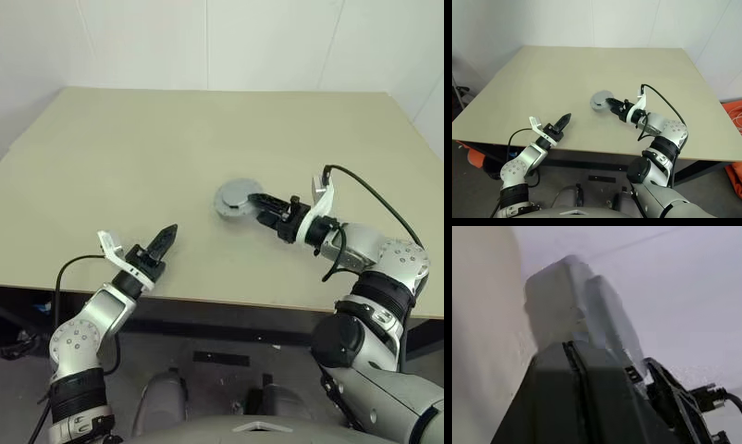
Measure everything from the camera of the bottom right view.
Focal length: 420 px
How far do you reckon the surface at x=474, y=413 is from the surface at x=560, y=418? Tell me briefly.
Best guess: 0.226 m.
Need to know if the surface at x=584, y=423 is further from the camera than the surface at x=472, y=372. Yes or no?
No.
If you measured straight from the surface at x=563, y=442 to the surface at x=472, y=372 with a ruler, what would you get? Tell me briefly.
Roughly 0.255 m in a straight line.
How far does the surface at x=563, y=442 lie from the point of view of this shot? Tell me briefly.
Depth: 0.064 m.
How much distance lies between the surface at x=574, y=352 and the surface at x=584, y=423, point to point? Tell me briefly.
Just about 0.022 m.
Now determine: the surface at x=467, y=381 or the surface at x=560, y=418, which is farther from the camera? Tell me briefly.
The surface at x=467, y=381 is the more distant one.
Estimate depth: the surface at x=474, y=413. Tell me briefly.
About 0.277 m.
From the camera, how far is the surface at x=574, y=352? Tell me briefly.
0.087 m.
